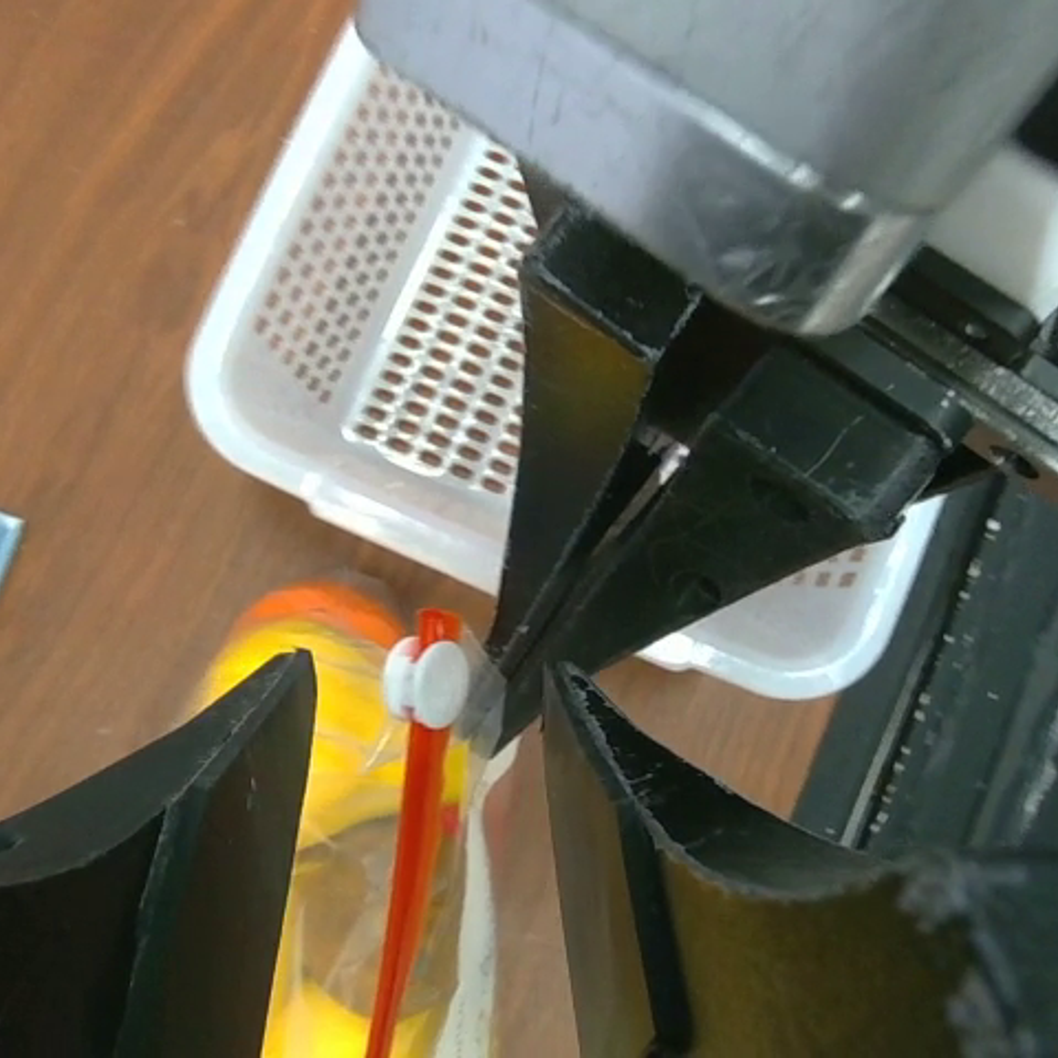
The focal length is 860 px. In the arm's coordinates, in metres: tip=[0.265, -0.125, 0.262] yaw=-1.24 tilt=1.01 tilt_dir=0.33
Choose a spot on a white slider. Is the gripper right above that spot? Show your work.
White slider: pixel (426, 677)
Spot straight below the gripper: (426, 677)
Gap right in the picture ≈ 0.000 m
Gap up in the picture ≈ 0.000 m
Picture right, in the arm's axes = (cos(yaw), sin(yaw)) = (cos(-1.24), sin(-1.24)) = (0.325, -0.946)
Picture up, in the arm's axes = (-sin(yaw), cos(yaw)) = (0.946, 0.325)
Move = gap right × picture right + gap up × picture up = 0.000 × (0.325, -0.946) + 0.000 × (0.946, 0.325) = (0.000, 0.000) m
New position = tip + move = (0.265, -0.125) + (0.000, 0.000) = (0.265, -0.125) m
Length of the move = √(0.000² + 0.000²) = 0.000 m
Lined up (within 0.02 m)? 0.000 < 0.02, so yes
